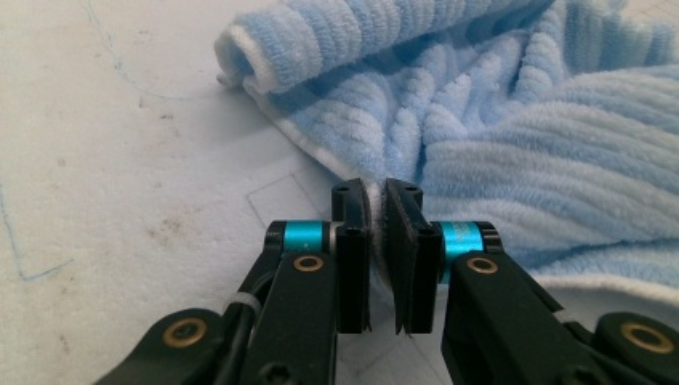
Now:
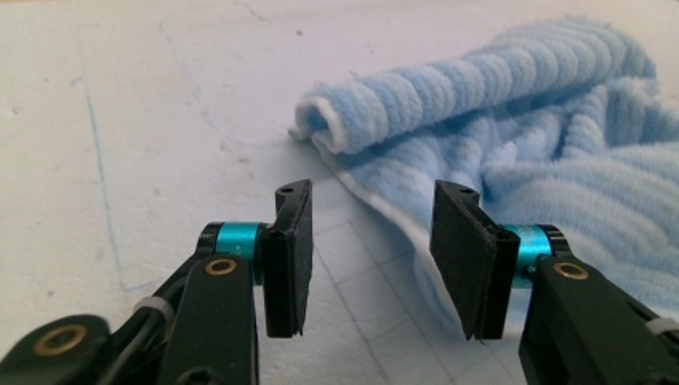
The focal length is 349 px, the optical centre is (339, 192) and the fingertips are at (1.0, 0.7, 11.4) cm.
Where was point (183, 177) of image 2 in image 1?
[94, 142]
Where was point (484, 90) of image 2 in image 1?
[434, 6]
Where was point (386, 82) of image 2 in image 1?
[315, 1]
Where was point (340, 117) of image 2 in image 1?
[259, 46]
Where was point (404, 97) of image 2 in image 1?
[336, 16]
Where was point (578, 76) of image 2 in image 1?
out of view
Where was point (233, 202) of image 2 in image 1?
[155, 166]
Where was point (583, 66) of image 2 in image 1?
out of view
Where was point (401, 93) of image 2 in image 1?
[332, 13]
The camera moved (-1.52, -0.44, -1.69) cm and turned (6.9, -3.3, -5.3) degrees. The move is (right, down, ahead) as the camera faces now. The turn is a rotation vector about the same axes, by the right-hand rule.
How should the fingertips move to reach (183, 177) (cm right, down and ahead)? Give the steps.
Match in image 1: (94, 142)
Lens distortion: small
Corrected for the turn = (94, 142) rotated by (-6.9, 3.3, 5.3) degrees = (129, 165)
Disparity in x = 129 - 183 = -54 px
Pixels from centre = 129 - 339 = -210 px
Depth = (focal length * move right - pixels from centre * move ahead) / disparity = (349 * (-1.52) - (-210) * (-1.69)) / (-54) = (-530.48 - 354.9) / (-54) = -885.38 / (-54) = 16.4 cm
Right of the camera = (x - centre x) * depth / focal length = (183 - 339) * 16.4 / 349 = -7.3 cm
Down from the camera = (y - centre y) * depth / focal length = (177 - 192) * 16.4 / 349 = -0.7 cm
Offset = (right, down, depth) - fingertips = (-7.3, -0.7, 16.4) - (1.0, 0.7, 11.4) = (-8.3, -1.4, 5.0) cm
Between the fingers? no
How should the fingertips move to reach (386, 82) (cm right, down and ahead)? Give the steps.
Match in image 1: (315, 1)
Lens distortion: small
Corrected for the turn = (315, 1) rotated by (-6.9, 3.3, 5.3) degrees = (351, 52)
Disparity in x = 351 - 386 = -35 px
Pixels from centre = 351 - 339 = 12 px
Depth = (focal length * move right - pixels from centre * move ahead) / disparity = (349 * (-1.52) - 12 * (-1.69)) / (-35) = (-530.48 - (-20.28)) / (-35) = -510.2 / (-35) = 14.6 cm
Right of the camera = (x - centre x) * depth / focal length = (386 - 339) * 14.6 / 349 = 2.0 cm
Down from the camera = (y - centre y) * depth / focal length = (82 - 192) * 14.6 / 349 = -4.6 cm
Offset = (right, down, depth) - fingertips = (2.0, -4.6, 14.6) - (1.0, 0.7, 11.4) = (1.0, -5.3, 3.2) cm
Between the fingers? no
